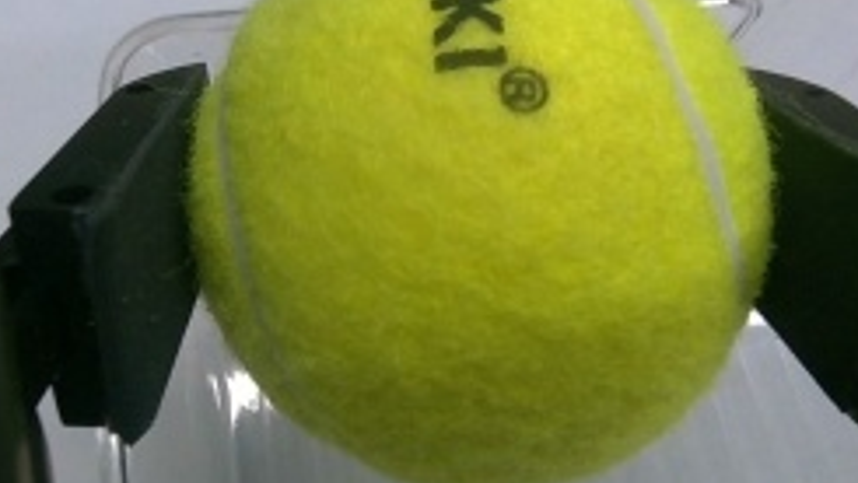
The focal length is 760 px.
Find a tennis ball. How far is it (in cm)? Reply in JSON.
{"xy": [481, 176], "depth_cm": 7.3}
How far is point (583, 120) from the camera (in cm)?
7.4
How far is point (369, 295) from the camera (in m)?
0.076
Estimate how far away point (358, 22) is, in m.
0.080
